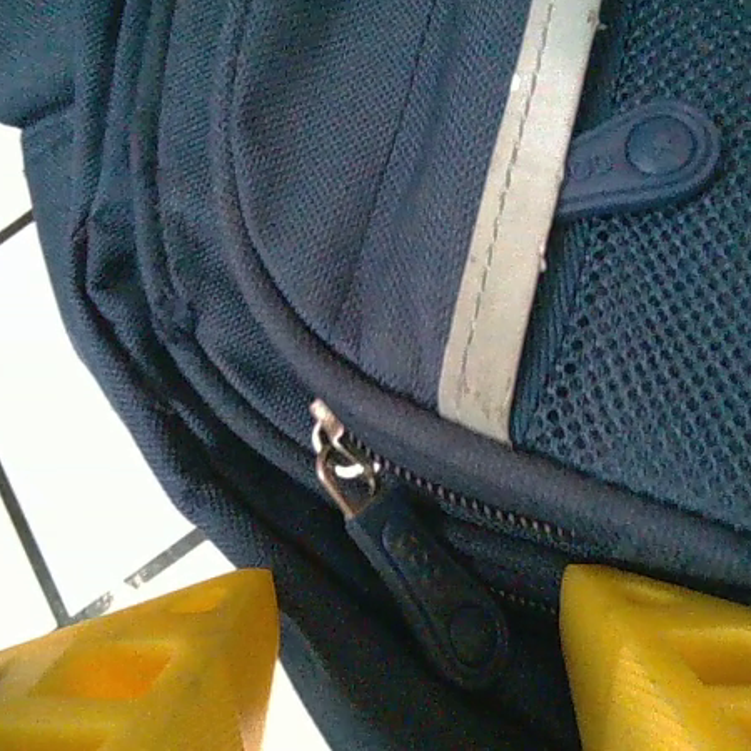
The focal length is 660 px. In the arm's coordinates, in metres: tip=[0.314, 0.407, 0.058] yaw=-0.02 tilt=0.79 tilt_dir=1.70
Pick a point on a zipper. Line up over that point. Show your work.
Zipper: pixel (454, 616)
Where the gripper would land: (418, 600)
Gap right in the image ≈ 0.006 m
Gap up in the image ≈ -0.002 m
Image right, in the arm's axes = (cos(yaw), sin(yaw)) = (cos(-0.02), sin(-0.02)) = (1.000, -0.020)
Image up, in the arm's axes = (-sin(yaw), cos(yaw)) = (0.020, 1.000)
Move = gap right × image right + gap up × image up = 0.006 × (1.000, -0.020) + (-0.002) × (0.020, 1.000) = (0.006, -0.002) m
New position = tip + move = (0.314, 0.407) + (0.006, -0.002) = (0.320, 0.405) m
Distance to move = √(0.006² + (-0.002)²) = 0.006 m
Already lined up (within 0.02 m)? 0.006 < 0.02, so yes
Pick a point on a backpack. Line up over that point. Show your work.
Backpack: pixel (524, 259)
Where the gripper would land: (418, 600)
Gap right in the image ≈ 0.017 m
Gap up in the image ≈ 0.038 m
Image right, in the arm's axes = (cos(yaw), sin(yaw)) = (cos(-0.02), sin(-0.02)) = (1.000, -0.020)
Image up, in the arm's axes = (-sin(yaw), cos(yaw)) = (0.020, 1.000)
Move = gap right × image right + gap up × image up = 0.017 × (1.000, -0.020) + 0.038 × (0.020, 1.000) = (0.018, 0.038) m
New position = tip + move = (0.314, 0.407) + (0.018, 0.038) = (0.332, 0.445) m
Distance to move = √(0.018² + 0.038²) = 0.042 m
Already lined up (within 0.02 m)? 0.042 ≥ 0.02, so no
